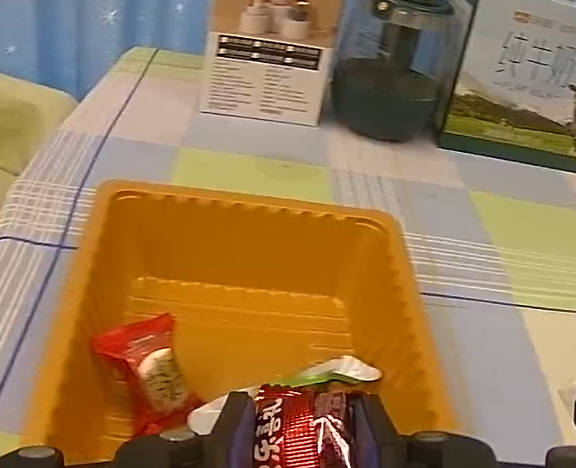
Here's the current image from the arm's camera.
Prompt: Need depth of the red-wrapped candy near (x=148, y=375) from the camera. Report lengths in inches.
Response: approx. 13.5 in

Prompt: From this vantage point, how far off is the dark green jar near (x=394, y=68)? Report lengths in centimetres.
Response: approx. 69.5 cm

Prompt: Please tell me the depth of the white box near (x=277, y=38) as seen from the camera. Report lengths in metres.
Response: approx. 0.656 m

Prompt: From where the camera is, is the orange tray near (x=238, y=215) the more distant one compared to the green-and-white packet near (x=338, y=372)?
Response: yes

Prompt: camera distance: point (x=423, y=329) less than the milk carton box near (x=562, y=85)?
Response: yes

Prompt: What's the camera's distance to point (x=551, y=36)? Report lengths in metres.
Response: approx. 0.652 m

